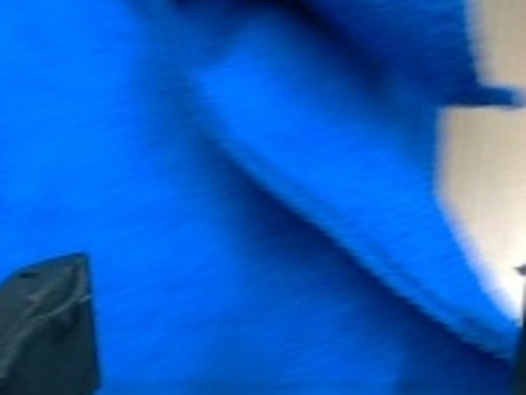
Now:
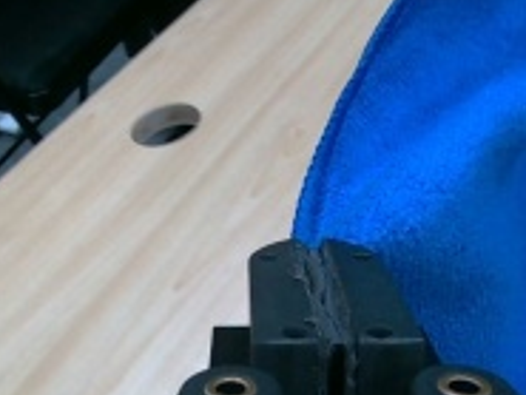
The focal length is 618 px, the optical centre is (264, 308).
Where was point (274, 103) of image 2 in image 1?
out of view
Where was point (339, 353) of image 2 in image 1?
on the gripper
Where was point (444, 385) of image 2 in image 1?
on the gripper
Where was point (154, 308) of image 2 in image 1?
out of view
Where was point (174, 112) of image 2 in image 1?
out of view
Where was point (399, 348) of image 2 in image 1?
on the gripper
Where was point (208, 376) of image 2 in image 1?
on the gripper
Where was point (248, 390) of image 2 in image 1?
on the gripper
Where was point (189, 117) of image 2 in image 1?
out of view
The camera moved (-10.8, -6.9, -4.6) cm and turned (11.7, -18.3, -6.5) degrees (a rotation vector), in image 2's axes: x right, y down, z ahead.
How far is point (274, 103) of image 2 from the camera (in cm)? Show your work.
Match in image 1: out of view, so can't triangulate
Depth ≈ 41.1 cm
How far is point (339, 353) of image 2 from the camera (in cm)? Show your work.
Match in image 1: it moves with the camera, so can't triangulate
Depth ≈ 8.9 cm
